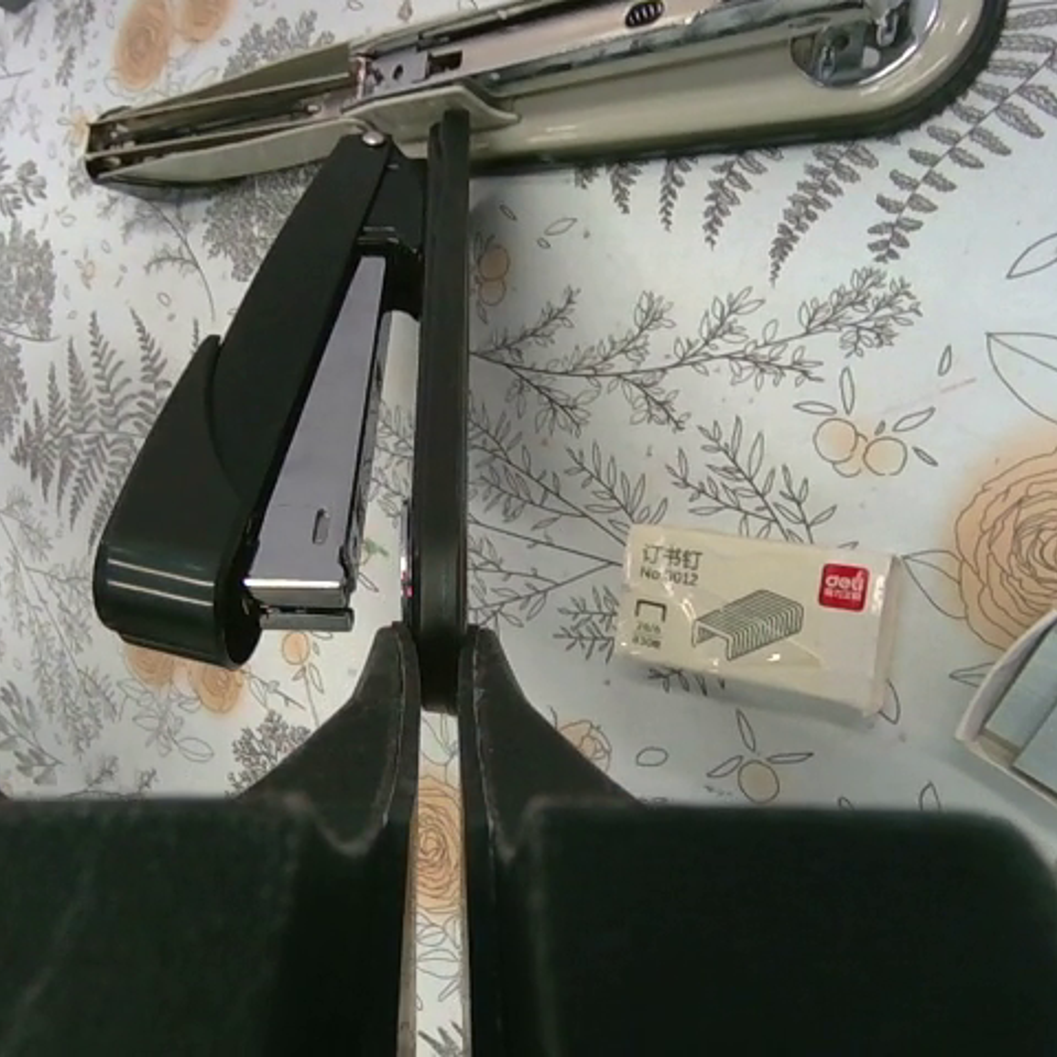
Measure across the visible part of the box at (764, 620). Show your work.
Physical span ≈ 5.4 cm
Endpoints: (621, 602), (892, 637)
Span in pixels = √((892 - 621)² + (637 - 602)²) = 273 px
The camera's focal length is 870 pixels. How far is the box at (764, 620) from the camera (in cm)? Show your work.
Distance = focal length × physical span / span in pixels = 870 × 5.4 / 273 = 17.2 cm
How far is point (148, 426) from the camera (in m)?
0.336
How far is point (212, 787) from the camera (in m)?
0.307
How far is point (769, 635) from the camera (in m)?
0.174
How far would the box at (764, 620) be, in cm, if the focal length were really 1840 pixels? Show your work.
Distance = focal length × physical span / span in pixels = 1840 × 5.4 / 273 = 36.4 cm
